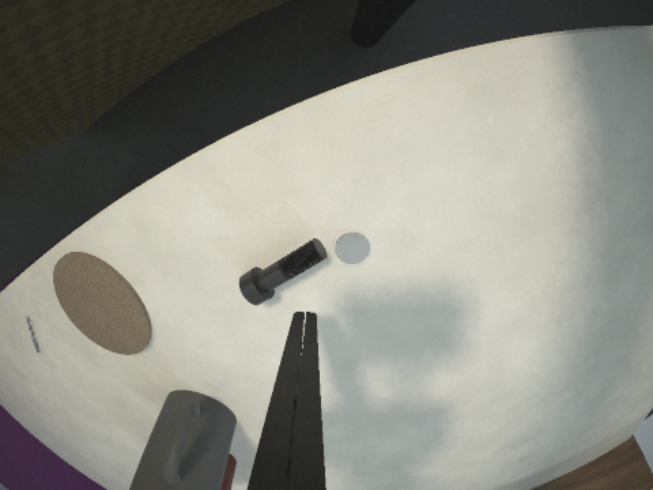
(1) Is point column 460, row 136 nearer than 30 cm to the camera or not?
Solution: Yes
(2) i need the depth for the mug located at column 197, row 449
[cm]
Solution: 19.0 cm
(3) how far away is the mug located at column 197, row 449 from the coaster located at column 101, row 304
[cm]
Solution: 13.0 cm
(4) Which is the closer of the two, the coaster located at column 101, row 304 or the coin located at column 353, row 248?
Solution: The coin
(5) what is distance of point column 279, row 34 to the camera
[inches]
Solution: 32.1 in
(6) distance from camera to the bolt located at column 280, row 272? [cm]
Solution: 15.4 cm
